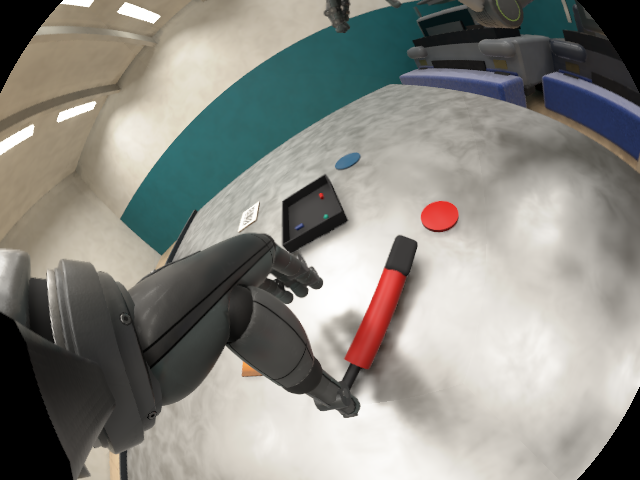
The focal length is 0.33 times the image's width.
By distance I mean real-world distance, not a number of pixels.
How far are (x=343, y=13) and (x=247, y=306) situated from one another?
1.907ft

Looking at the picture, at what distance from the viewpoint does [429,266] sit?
0.222 m

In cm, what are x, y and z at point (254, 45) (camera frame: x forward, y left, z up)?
(265.3, 123.0, 365.3)

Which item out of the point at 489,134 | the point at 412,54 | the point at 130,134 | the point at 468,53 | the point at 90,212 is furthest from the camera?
the point at 90,212

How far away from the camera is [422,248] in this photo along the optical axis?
24.2cm

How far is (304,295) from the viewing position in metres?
0.235

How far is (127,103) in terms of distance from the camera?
8.510 feet

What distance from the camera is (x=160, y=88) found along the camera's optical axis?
8.839ft

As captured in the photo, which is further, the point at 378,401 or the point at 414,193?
the point at 414,193

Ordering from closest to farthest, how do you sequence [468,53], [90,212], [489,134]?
[489,134], [468,53], [90,212]

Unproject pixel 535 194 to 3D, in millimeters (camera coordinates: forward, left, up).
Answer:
(176, -292, 62)

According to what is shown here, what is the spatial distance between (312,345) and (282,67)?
4484 millimetres

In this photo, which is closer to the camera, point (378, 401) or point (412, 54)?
point (378, 401)

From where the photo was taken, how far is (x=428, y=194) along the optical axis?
0.953 feet

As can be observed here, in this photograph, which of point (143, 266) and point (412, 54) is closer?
point (412, 54)

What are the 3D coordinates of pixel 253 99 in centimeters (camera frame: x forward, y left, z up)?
(338.9, 130.6, 275.9)

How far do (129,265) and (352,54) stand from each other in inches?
293.09

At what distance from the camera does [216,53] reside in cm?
258.5

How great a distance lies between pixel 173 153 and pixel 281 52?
3.141m

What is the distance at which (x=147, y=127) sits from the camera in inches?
123.33

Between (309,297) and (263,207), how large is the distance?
1.241 feet

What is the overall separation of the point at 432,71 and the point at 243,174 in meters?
3.050

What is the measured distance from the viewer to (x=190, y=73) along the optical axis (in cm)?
270.8
